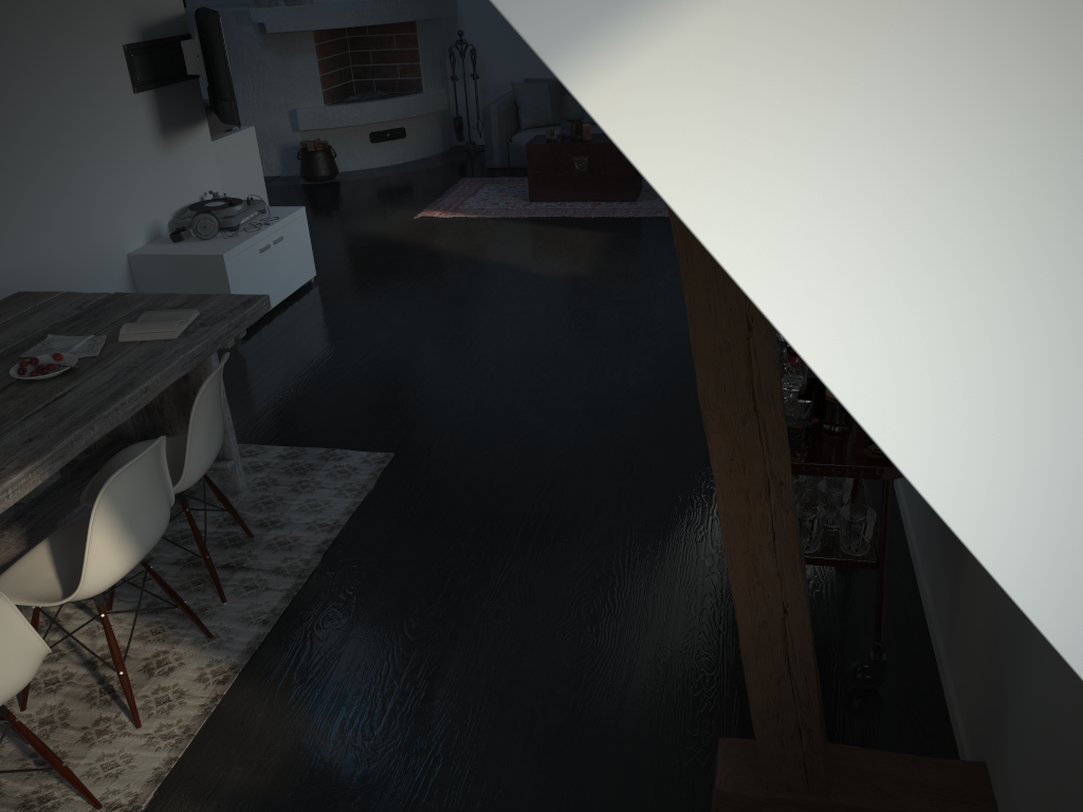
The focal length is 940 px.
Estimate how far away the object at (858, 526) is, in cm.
254.8
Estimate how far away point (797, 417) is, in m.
2.360
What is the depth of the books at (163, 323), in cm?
337.2
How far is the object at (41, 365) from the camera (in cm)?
304.4
